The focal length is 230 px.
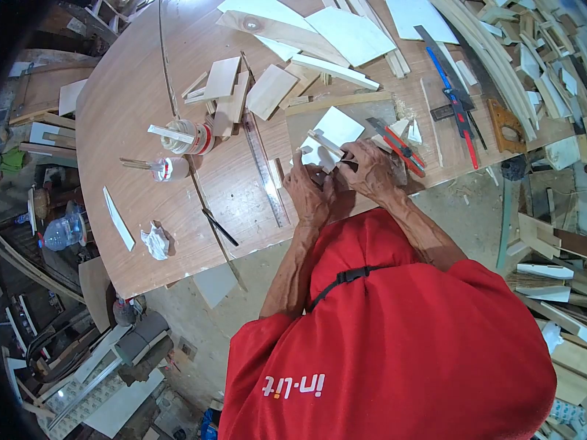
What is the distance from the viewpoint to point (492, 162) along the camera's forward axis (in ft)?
1.242

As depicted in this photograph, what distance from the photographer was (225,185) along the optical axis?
0.556 metres

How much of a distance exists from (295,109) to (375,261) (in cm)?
35.4

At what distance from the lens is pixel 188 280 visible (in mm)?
1701

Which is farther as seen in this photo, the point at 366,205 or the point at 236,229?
the point at 236,229

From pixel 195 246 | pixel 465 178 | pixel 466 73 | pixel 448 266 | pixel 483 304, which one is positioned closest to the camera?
pixel 483 304

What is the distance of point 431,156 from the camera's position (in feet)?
1.381

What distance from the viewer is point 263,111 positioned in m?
0.484

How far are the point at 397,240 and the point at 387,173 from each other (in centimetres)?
12.9

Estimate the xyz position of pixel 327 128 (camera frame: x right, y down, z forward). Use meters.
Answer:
(0.068, -0.195, 0.447)

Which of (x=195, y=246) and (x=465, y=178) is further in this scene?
(x=465, y=178)

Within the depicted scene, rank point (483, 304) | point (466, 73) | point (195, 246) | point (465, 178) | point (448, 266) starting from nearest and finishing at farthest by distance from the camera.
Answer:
point (483, 304) < point (448, 266) < point (466, 73) < point (195, 246) < point (465, 178)

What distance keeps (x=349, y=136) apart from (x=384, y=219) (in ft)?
0.665

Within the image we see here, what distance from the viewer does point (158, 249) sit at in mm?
608

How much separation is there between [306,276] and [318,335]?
0.175m

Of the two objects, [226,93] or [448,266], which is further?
[226,93]

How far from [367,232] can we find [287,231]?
0.194 m

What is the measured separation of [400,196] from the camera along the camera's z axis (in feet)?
1.228

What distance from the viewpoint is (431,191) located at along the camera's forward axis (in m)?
1.103

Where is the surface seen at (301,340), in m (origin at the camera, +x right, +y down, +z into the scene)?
(0.007, 0.148, 0.252)

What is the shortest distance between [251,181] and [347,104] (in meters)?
0.287

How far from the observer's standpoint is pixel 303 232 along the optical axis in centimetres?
43.6

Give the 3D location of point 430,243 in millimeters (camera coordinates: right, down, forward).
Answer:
(228, 38, 327)
